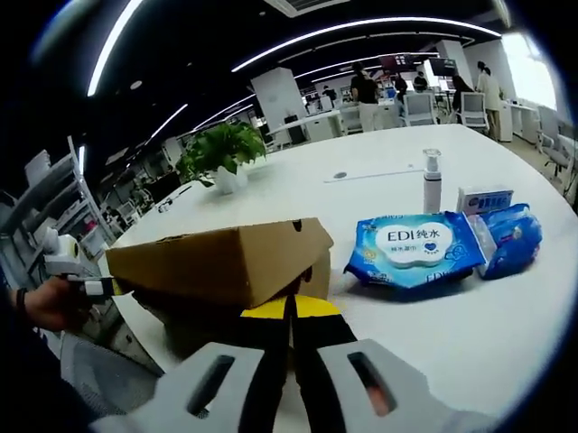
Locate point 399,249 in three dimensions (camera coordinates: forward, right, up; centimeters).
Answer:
(20.6, 13.7, -4.5)

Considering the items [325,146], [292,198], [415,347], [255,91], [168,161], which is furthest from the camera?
[168,161]

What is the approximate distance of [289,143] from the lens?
4.329m

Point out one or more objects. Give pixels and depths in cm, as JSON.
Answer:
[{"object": "potted plant", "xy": [221, 153], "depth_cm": 64.4}]

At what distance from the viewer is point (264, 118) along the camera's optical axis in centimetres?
536.4

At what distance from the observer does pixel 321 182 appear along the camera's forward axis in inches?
21.33

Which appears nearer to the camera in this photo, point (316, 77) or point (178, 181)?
point (178, 181)

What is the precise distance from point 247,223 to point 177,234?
1.096ft

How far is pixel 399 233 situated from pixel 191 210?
0.824 m

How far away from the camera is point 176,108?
4.181 m

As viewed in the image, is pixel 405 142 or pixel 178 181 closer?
pixel 405 142

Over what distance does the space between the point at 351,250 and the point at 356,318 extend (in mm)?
118

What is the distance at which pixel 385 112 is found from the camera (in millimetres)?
2271

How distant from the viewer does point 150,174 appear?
501.8 cm

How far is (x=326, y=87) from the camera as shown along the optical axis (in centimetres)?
521.9

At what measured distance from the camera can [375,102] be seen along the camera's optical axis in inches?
85.20

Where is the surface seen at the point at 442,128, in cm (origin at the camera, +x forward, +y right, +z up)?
(65.1, 76.7, 42.5)
